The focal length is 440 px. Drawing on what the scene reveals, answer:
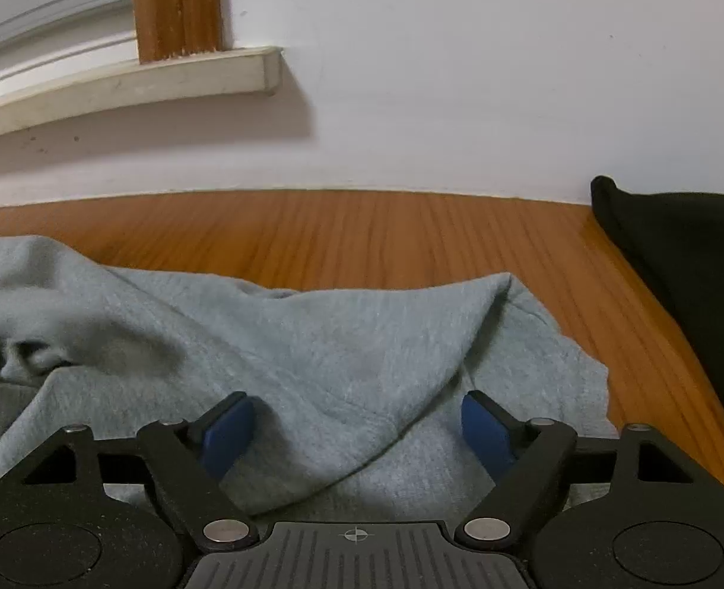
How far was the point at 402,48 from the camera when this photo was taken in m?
0.28

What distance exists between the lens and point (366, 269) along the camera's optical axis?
24.3 centimetres

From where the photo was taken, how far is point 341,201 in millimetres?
317

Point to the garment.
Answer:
(348, 349)

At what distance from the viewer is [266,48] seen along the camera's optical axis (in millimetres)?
264

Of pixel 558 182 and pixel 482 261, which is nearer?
pixel 482 261

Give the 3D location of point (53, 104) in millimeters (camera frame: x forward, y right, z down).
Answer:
(268, -249, -154)

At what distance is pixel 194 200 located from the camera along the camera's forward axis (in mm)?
329

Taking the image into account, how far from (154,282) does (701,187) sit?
42.9cm

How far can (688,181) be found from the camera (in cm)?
30.0

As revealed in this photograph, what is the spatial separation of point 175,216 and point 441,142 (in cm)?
20.7

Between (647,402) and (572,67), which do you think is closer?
(647,402)

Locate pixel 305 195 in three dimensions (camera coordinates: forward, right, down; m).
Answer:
(0.328, -0.043, -0.076)

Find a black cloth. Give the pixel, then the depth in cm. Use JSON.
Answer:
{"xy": [722, 303], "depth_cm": 19.2}

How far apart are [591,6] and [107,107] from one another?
0.37m

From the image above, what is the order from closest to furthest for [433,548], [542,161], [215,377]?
1. [433,548]
2. [215,377]
3. [542,161]

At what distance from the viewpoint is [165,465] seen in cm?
7.4

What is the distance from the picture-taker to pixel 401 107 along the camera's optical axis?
0.30m

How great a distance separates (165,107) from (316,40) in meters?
0.13
